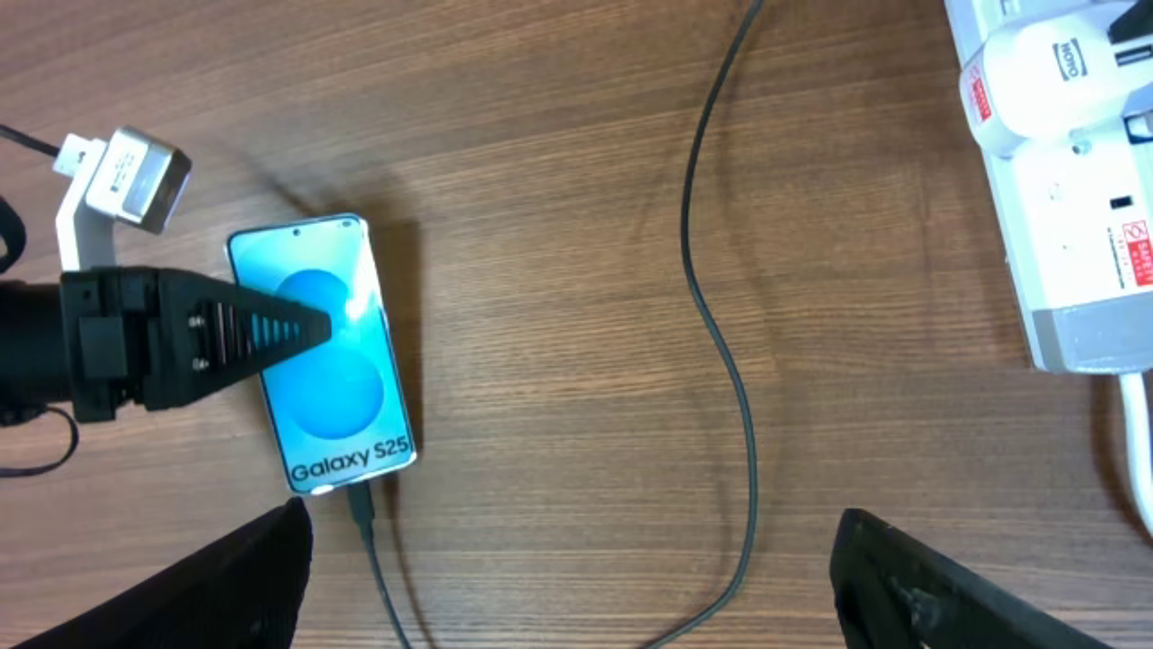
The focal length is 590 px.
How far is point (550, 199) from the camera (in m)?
0.333
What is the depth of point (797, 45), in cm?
30.6
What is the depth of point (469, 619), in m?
0.335
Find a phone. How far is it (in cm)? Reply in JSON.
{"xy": [334, 397], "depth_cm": 31.3}
